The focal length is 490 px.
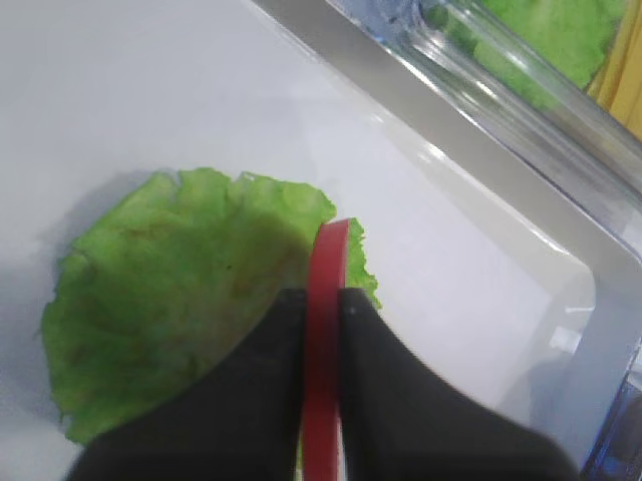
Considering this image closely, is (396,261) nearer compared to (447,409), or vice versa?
(447,409)

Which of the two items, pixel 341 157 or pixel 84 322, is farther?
pixel 341 157

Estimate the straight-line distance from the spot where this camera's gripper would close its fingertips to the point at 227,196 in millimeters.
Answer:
72

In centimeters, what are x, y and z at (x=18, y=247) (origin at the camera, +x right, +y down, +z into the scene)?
(-10.6, 0.7, 17.1)

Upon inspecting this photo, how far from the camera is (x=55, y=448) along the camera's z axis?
0.175 m

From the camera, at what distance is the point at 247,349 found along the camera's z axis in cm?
8.7

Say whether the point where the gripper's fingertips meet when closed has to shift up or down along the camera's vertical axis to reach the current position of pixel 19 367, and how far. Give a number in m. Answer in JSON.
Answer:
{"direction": "down", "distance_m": 0.024}

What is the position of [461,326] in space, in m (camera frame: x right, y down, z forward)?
(0.066, 0.048, 0.236)

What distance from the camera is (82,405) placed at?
160 millimetres

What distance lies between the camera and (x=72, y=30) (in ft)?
0.587

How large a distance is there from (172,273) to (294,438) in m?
0.090

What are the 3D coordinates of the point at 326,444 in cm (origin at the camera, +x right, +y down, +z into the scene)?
(0.1, 5.1, 11.4)

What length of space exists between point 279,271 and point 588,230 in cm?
15.8

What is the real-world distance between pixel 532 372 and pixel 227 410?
22.4 centimetres

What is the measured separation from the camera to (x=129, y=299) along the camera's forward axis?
0.165m

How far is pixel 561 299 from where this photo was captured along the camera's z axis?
10.11 inches

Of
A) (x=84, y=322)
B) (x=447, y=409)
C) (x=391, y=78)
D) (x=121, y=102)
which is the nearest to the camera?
(x=447, y=409)

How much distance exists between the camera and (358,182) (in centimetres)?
21.8

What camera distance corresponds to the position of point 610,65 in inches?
9.00

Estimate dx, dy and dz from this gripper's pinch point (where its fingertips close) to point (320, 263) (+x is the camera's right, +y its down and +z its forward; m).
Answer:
(0.000, -0.015, 0.004)

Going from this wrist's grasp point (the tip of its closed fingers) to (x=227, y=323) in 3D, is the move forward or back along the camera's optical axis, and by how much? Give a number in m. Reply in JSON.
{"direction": "forward", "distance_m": 0.056}

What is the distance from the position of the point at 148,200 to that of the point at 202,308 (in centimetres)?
4.2

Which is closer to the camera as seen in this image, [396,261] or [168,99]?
[168,99]

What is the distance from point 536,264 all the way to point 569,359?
5.4cm

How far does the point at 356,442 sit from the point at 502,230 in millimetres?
191

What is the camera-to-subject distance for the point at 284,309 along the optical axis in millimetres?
104

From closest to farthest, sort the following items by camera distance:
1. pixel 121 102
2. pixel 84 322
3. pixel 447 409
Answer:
pixel 447 409
pixel 84 322
pixel 121 102
